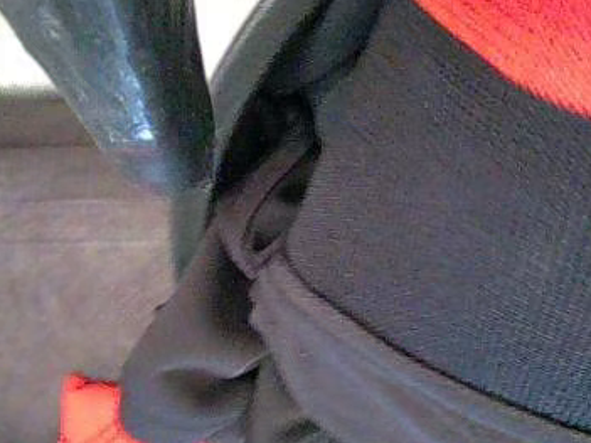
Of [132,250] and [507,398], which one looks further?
[132,250]

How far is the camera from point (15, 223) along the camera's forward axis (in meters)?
0.647

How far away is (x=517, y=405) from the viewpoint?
0.086 m

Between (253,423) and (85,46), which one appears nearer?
(85,46)

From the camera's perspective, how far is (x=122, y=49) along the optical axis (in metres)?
0.069

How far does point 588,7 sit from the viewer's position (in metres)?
0.065

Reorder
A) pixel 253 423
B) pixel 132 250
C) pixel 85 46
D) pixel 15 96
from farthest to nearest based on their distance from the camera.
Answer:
pixel 15 96 → pixel 132 250 → pixel 253 423 → pixel 85 46

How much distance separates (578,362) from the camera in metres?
0.078

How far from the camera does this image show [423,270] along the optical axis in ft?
0.291

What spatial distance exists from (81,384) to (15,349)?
3.03 inches

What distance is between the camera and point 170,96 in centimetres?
7.4

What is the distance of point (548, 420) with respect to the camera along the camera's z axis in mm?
84

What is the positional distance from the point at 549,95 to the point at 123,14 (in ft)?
0.146

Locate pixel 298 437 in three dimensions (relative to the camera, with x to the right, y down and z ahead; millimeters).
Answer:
(1, 60, 185)

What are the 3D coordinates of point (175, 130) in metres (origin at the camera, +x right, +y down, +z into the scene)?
(-0.014, -0.011, 0.079)

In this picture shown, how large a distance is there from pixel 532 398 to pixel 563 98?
3.9 centimetres

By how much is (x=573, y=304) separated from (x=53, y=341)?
2.162 ft

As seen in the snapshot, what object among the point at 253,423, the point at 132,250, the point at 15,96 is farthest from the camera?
the point at 15,96

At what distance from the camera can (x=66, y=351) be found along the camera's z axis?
670 millimetres

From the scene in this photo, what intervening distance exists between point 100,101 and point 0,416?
0.780 metres

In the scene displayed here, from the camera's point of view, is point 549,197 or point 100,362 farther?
point 100,362

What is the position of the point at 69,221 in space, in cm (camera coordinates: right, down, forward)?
(-21.5, 0.0, 64.2)
